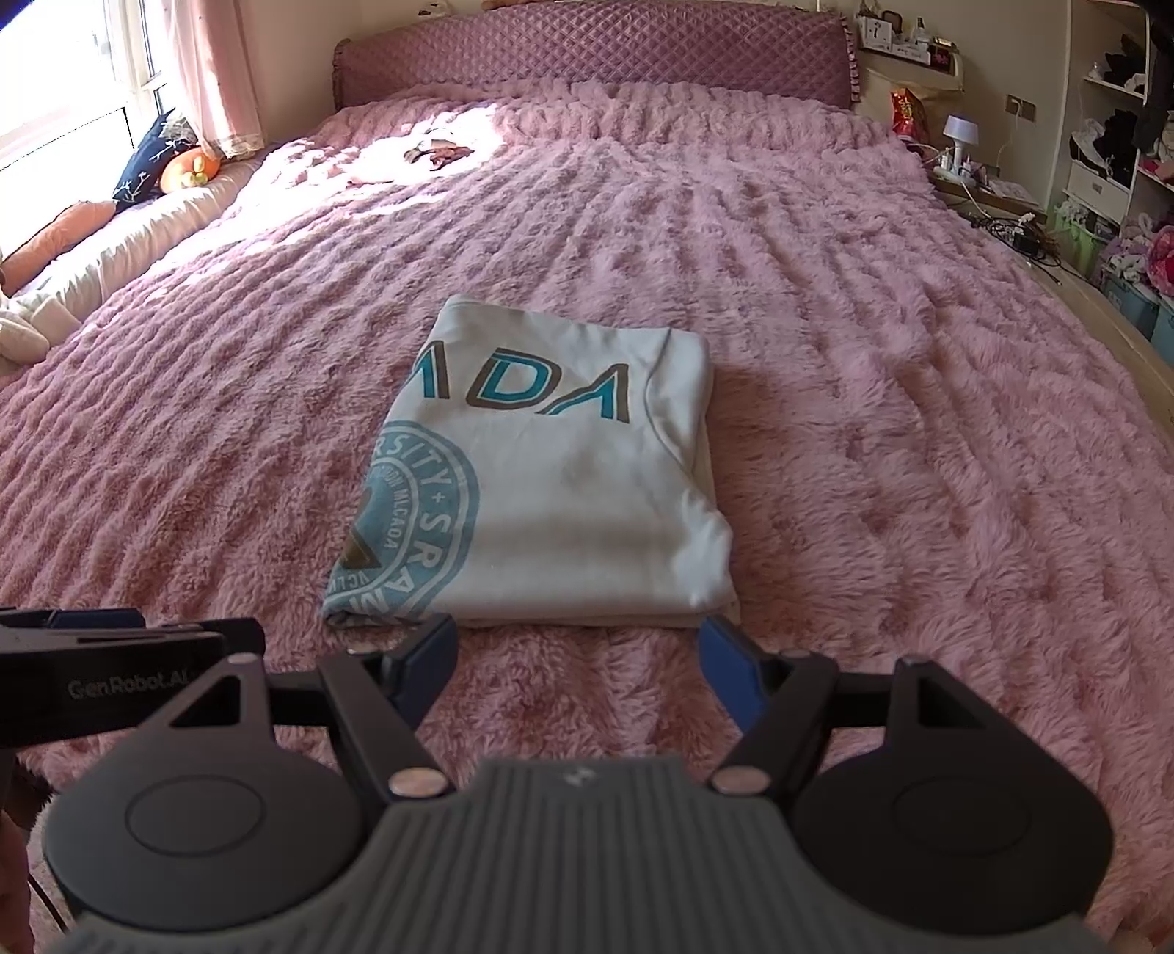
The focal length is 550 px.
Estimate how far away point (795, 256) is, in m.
0.657
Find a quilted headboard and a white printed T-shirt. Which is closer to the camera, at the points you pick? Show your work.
Quilted headboard: at (587, 62), depth ≈ 157.3 cm
White printed T-shirt: at (543, 500), depth ≈ 34.1 cm
Compare the depths: 34.1 < 157.3
Closer: white printed T-shirt
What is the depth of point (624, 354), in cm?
46.7
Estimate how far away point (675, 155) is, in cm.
122.7
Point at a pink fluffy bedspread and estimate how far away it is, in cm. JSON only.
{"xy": [880, 410], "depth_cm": 40.4}
